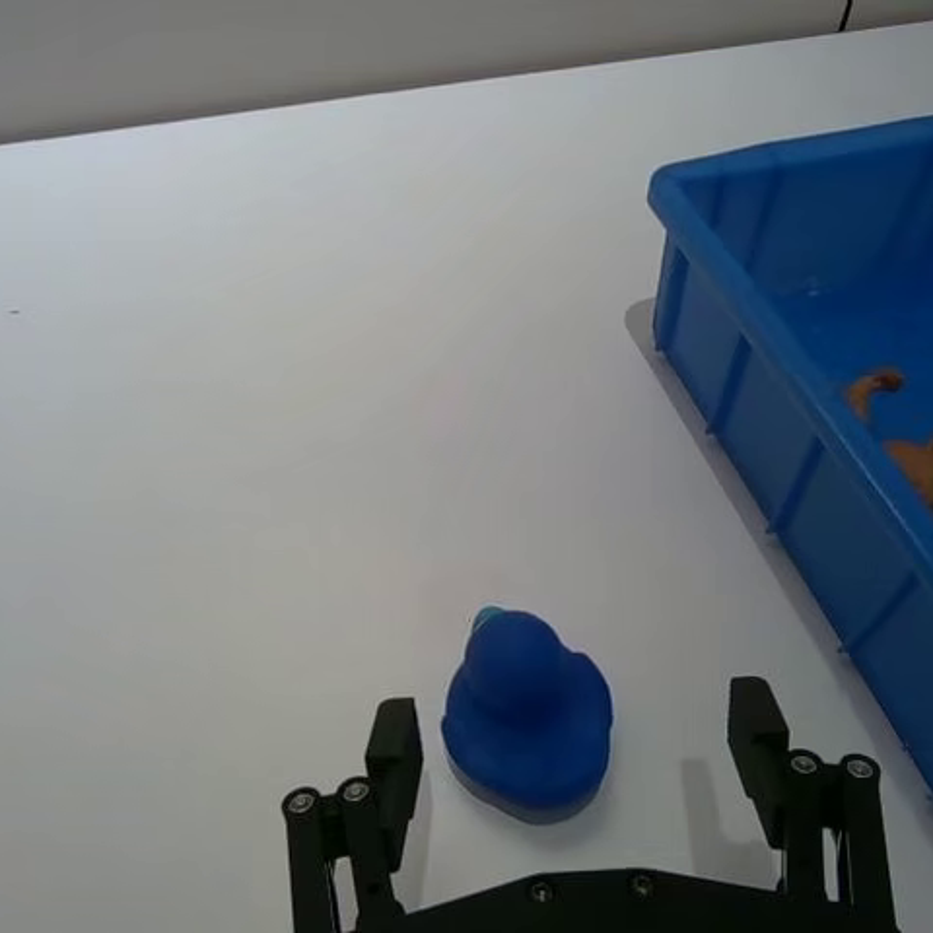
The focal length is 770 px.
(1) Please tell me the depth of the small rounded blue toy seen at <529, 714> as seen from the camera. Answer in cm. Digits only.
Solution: 19.1
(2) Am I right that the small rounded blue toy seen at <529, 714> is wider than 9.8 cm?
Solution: no
